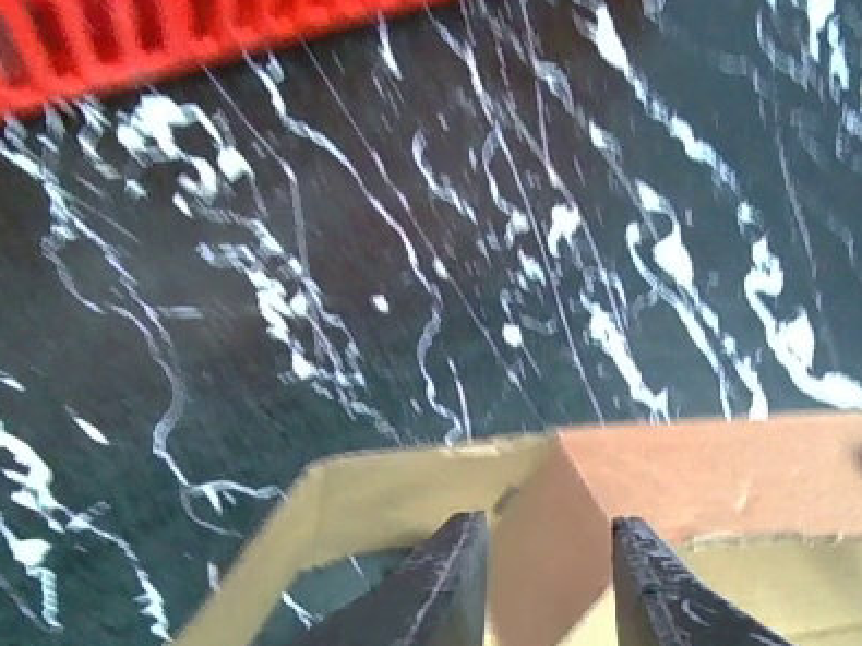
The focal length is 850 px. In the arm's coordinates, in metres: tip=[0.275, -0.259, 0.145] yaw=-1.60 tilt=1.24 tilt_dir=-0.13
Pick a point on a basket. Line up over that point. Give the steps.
Basket: at (3, 3)
Where the gripper would land: (423, 629)
Offset right in the picture ~ -0.136 m
Offset up in the picture ~ 0.153 m
Picture right, in the arm's axes = (cos(yaw), sin(yaw)) = (cos(-1.60), sin(-1.60)) = (-0.029, -1.000)
Picture up, in the arm's axes = (-sin(yaw), cos(yaw)) = (1.000, -0.029)
Move = offset right * picture right + offset up * picture up = -0.136 * (-0.029, -1.000) + 0.153 * (1.000, -0.029) = (0.157, 0.132) m
Target = tip + move = (0.275, -0.259) + (0.157, 0.132) = (0.432, -0.127) m
Length of the move = sqrt(0.157**2 + 0.132**2) = 0.205 m
Already lined up (within 0.02 m)? 0.205 >= 0.02, so no
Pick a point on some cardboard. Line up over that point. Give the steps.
Cardboard: at (775, 513)
Where the gripper would land: (423, 629)
Offset right in the picture ~ 0.057 m
Offset up in the picture ~ 0.013 m
Picture right, in the arm's axes = (cos(yaw), sin(yaw)) = (cos(-1.60), sin(-1.60)) = (-0.029, -1.000)
Picture up, in the arm's axes = (-sin(yaw), cos(yaw)) = (1.000, -0.029)
Move = offset right * picture right + offset up * picture up = 0.057 * (-0.029, -1.000) + 0.013 * (1.000, -0.029) = (0.011, -0.057) m
Target = tip + move = (0.275, -0.259) + (0.011, -0.057) = (0.286, -0.316) m
Length of the move = sqrt(0.011**2 + (-0.057)**2) = 0.058 m
Already lined up (within 0.02 m)? 0.058 >= 0.02, so no
